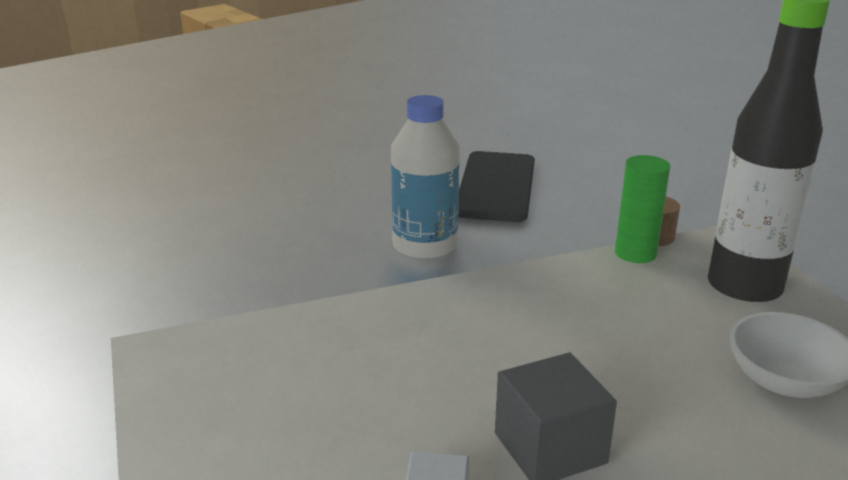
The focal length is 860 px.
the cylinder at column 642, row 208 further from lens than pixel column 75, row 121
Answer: no
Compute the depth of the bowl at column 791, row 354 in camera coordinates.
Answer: 24.0 inches
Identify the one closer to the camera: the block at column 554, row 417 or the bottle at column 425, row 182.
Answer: the block
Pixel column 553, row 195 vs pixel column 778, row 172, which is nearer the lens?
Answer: pixel column 778, row 172
